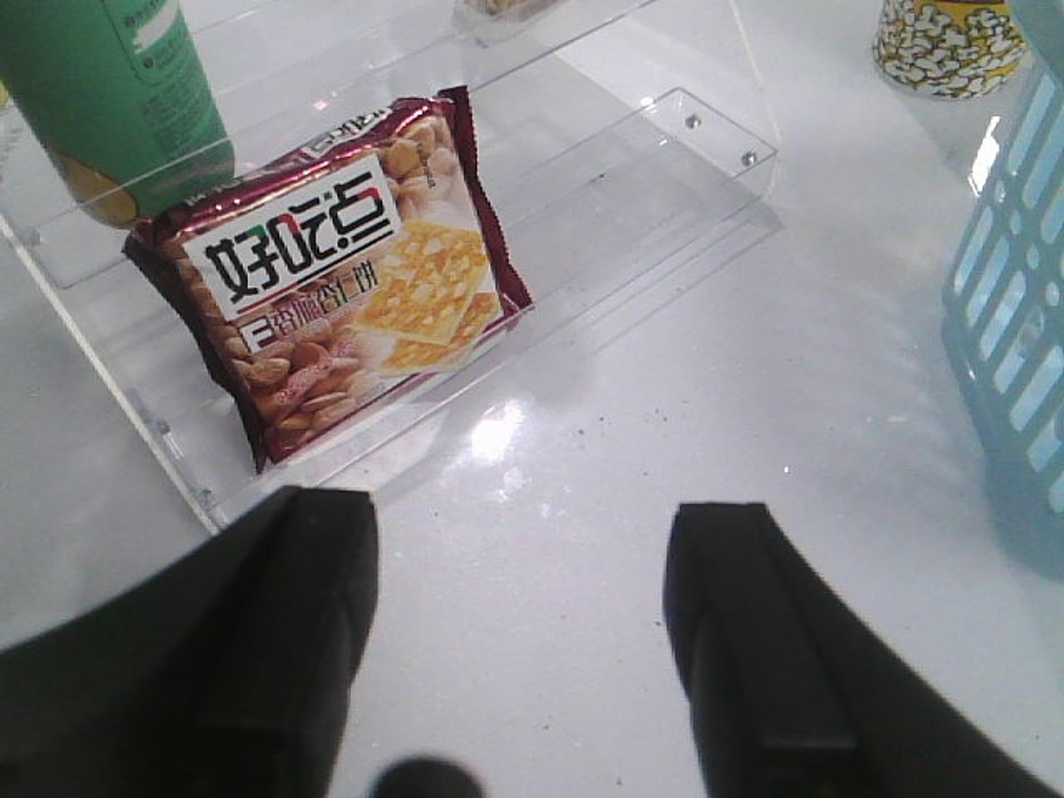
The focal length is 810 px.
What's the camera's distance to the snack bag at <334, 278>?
0.325 m
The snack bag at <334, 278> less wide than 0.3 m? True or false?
true
